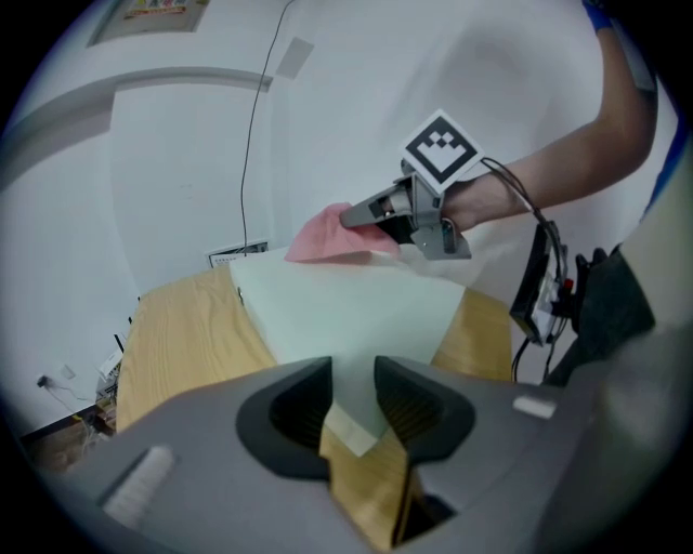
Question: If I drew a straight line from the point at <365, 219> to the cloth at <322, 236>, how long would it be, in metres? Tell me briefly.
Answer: Just about 0.074m.

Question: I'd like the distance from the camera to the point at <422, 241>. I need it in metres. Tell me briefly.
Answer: It's 0.189m away.

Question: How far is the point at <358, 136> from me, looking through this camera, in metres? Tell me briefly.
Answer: Around 0.402m.

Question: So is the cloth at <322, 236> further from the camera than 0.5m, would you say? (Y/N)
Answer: N.

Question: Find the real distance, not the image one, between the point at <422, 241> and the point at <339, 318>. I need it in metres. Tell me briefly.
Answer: I'd say 0.135m.

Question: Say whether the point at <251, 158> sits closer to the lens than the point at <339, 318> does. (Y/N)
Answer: N.

